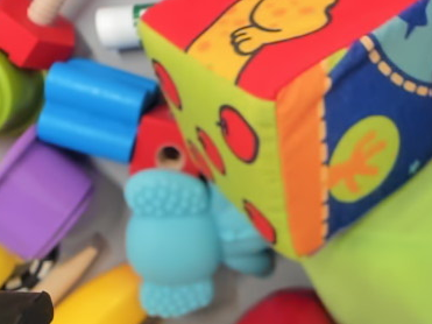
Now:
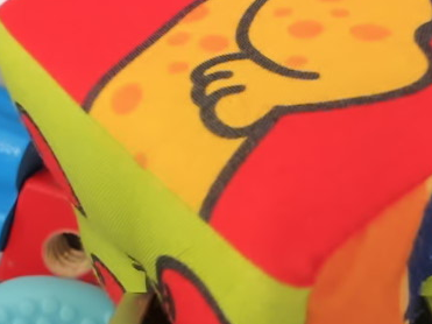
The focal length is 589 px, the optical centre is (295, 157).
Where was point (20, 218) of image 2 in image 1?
[140, 140]
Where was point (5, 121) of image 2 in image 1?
[125, 84]
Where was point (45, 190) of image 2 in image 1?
[154, 121]
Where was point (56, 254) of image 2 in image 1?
[161, 161]
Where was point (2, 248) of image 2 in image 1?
[130, 161]
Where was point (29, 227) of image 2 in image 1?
[146, 144]
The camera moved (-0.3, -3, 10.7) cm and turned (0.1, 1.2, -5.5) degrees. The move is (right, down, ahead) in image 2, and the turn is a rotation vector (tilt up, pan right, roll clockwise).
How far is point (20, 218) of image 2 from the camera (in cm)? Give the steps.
Same point in image 1: (140, 140)
Lens distortion: small
Without the rotation = (140, 140) rotated by (-0.1, -1.2, 5.5) degrees = (129, 125)
Disparity in x = 129 - 20 = 109 px
Pixels from centre = 129 - 295 = -166 px
Depth = (focal length · move right - pixels from centre · move ahead) / disparity = (589 · (-0.3) - (-166) · 10.7) / 109 = (-176.7 - (-1776.2)) / 109 = 1599.5 / 109 = 14.7 cm
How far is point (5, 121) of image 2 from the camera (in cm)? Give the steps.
Same point in image 1: (125, 84)
Lens distortion: small
Without the rotation = (125, 84) rotated by (-0.1, -1.2, 5.5) degrees = (119, 68)
Disparity in x = 119 - 5 = 114 px
Pixels from centre = 119 - 295 = -176 px
Depth = (focal length · move right - pixels from centre · move ahead) / disparity = (589 · (-0.3) - (-176) · 10.7) / 114 = (-176.7 - (-1883.2)) / 114 = 1706.5 / 114 = 15.0 cm
